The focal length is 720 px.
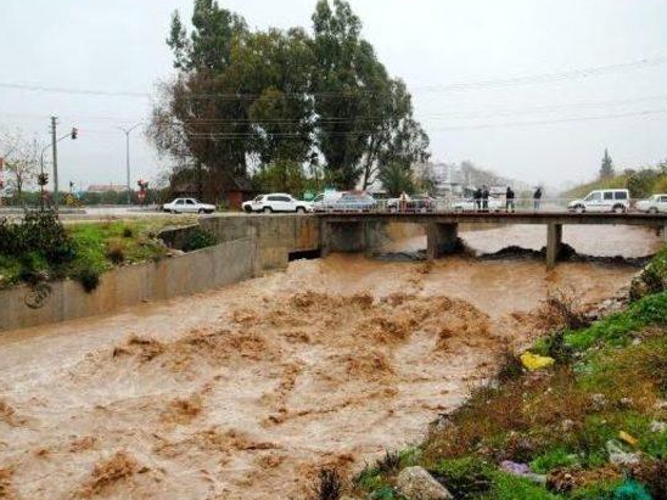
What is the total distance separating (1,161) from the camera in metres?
47.5

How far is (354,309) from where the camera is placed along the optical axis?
102 ft

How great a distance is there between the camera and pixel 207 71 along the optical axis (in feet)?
212

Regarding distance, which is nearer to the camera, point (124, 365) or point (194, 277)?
point (124, 365)

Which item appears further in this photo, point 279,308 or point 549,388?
point 279,308

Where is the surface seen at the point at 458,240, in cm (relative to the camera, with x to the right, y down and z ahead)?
(914, -72, 5278)

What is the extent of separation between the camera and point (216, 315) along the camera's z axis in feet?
98.5

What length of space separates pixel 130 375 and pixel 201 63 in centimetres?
5364

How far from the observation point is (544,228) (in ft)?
234

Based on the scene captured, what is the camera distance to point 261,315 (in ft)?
94.7

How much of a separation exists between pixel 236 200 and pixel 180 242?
24.9 metres

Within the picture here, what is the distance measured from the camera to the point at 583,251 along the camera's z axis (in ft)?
167

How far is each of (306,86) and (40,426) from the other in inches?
1992

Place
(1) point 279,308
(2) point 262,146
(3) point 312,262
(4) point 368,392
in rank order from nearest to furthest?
1. (4) point 368,392
2. (1) point 279,308
3. (3) point 312,262
4. (2) point 262,146

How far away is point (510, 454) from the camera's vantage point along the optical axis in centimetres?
961

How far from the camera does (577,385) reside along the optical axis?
1205 cm

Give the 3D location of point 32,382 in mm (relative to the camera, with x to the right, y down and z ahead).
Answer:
(-8453, 3723, 19873)

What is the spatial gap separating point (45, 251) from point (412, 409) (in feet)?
62.7

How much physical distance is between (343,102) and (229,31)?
15450 millimetres

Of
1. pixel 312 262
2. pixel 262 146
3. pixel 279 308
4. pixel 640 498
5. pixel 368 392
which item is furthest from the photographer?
pixel 262 146

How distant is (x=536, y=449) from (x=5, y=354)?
61.8 ft

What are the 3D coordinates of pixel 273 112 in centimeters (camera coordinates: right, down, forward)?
(-509, -1160, 6020)

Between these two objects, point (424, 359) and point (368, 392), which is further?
point (424, 359)
